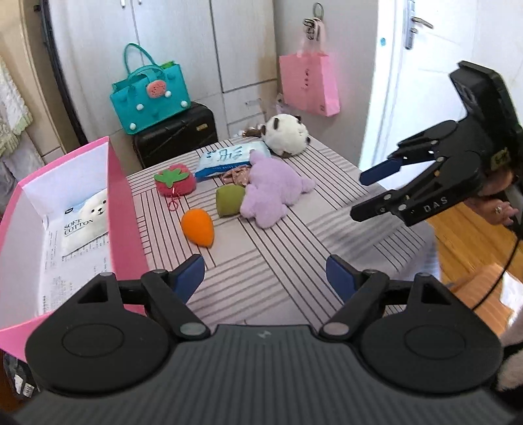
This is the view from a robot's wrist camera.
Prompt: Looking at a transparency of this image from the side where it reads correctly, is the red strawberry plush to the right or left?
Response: Left.

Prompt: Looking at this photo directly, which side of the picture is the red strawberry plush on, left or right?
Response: Left.

